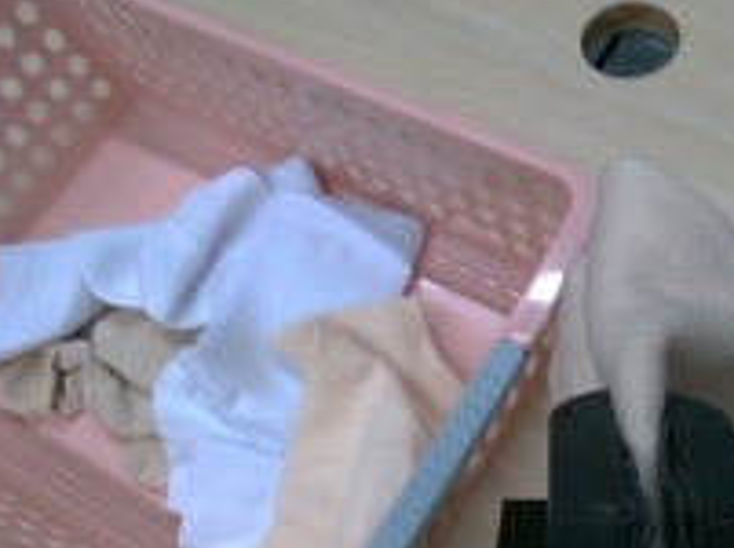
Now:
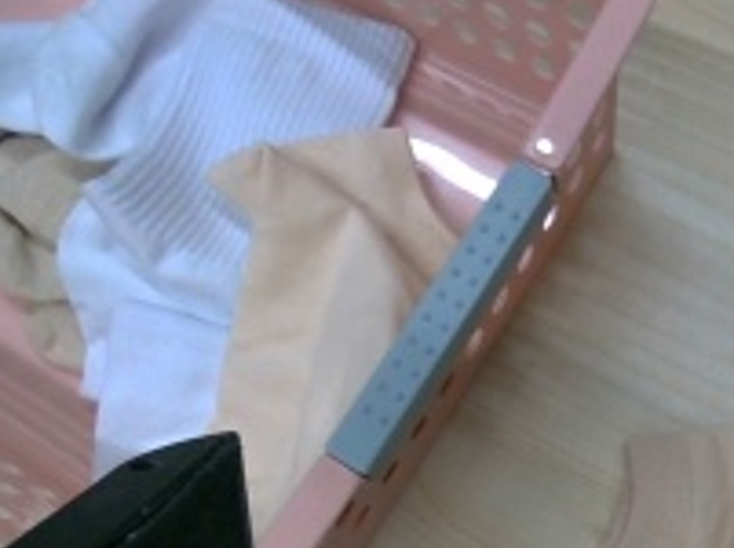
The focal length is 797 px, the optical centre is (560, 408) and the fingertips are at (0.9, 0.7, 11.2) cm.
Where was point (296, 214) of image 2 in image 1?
[337, 368]
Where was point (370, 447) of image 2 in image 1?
out of view
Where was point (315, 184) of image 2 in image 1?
[352, 344]
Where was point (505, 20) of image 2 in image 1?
[494, 217]
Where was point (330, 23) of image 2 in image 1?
[361, 216]
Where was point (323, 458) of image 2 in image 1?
out of view
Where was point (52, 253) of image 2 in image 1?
[148, 400]
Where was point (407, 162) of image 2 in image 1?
[420, 323]
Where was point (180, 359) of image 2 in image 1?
[246, 480]
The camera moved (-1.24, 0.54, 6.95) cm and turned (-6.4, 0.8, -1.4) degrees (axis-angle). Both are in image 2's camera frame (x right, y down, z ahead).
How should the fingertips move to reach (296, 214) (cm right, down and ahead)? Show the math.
Same point in image 1: (337, 368)
Lens distortion: small
Without the rotation = (337, 368) rotated by (6.4, -0.8, 1.4) degrees = (324, 272)
Disparity in y = 272 - 214 = 58 px
Pixels from centre = 272 - 408 = -136 px
Depth = (focal length · move down - pixels from centre · move ahead) / disparity = (797 · 0.54 - (-136) · 6.95) / 58 = (430.38 - (-945.2)) / 58 = 1375.58 / 58 = 23.7 cm
Right of the camera = (x - centre x) · depth / focal length = (296 - 560) · 23.7 / 797 = -7.9 cm
Down from the camera = (y - centre y) · depth / focal length = (214 - 408) · 23.7 / 797 = -5.8 cm
Offset = (right, down, depth) - fingertips = (-7.9, -5.8, 23.7) - (0.9, 0.7, 11.2) = (-8.8, -6.5, 12.5) cm
Between the fingers? no
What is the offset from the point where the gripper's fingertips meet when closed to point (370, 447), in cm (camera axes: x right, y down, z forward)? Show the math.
Same point in image 1: out of view, so can't triangulate
Depth by eye ≈ 16.7 cm
Right of the camera = (x - centre x) · depth / focal length = (370 - 560) · 16.7 / 797 = -4.0 cm
Down from the camera = (y - centre y) · depth / focal length = (447 - 408) · 16.7 / 797 = 0.8 cm
Offset = (right, down, depth) - fingertips = (-4.0, 0.8, 16.7) - (0.9, 0.7, 11.2) = (-4.9, 0.1, 5.5) cm
Between the fingers? no
